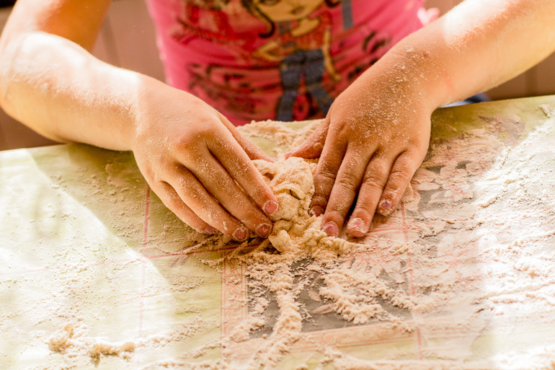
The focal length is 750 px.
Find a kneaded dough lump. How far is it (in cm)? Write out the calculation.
Position in the image: (296, 208)
Opposite edges: (278, 159), (313, 256)
Size in the image = √((313 − 278)² + (256 − 159)²) = 103 px
Actual size ≈ 7.5 cm
Distance = focal length × actual size ÷ size in the image = 750 × 7.5 ÷ 103 = 54.6 cm
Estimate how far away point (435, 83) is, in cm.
59.7
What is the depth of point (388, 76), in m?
0.592
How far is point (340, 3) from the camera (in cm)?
67.3
